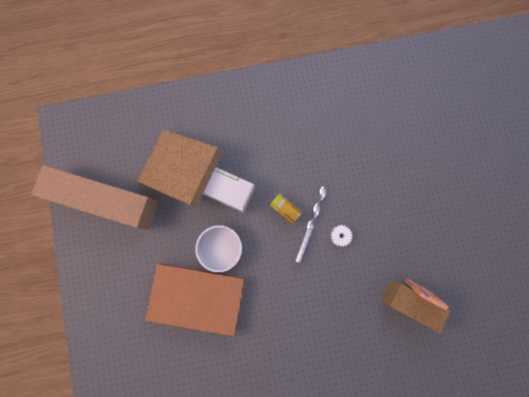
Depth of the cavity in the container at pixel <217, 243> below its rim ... 2.8cm
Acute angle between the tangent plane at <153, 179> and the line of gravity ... 65°
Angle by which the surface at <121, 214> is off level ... 0°
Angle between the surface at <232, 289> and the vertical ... 90°
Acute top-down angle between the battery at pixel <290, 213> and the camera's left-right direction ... 39°
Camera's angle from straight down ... 7°
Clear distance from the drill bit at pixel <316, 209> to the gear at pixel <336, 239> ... 2.9cm
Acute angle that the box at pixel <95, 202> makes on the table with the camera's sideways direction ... 17°
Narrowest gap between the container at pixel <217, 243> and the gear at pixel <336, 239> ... 15.0cm
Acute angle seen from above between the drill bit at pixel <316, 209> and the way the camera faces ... 22°
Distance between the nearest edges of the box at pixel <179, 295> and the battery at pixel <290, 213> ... 12.0cm
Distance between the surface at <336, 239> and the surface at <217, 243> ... 19.9cm
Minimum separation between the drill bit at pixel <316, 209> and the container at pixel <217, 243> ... 8.9cm
